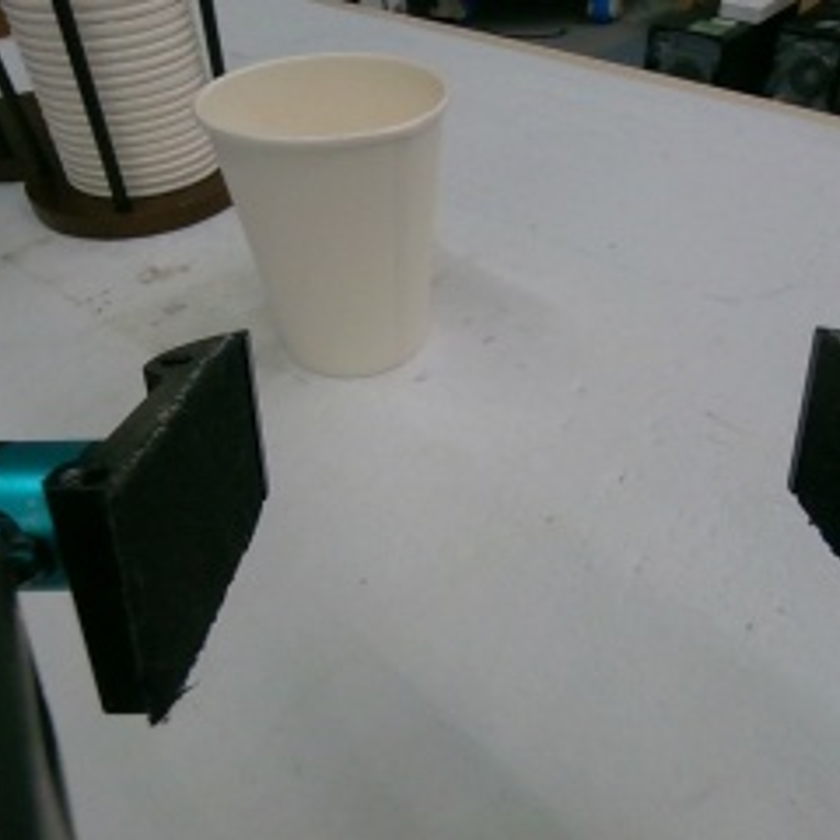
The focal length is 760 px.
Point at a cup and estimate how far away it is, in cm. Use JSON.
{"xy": [341, 110], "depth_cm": 25.8}
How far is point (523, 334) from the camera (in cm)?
28.8
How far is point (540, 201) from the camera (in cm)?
36.6
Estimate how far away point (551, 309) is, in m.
0.299
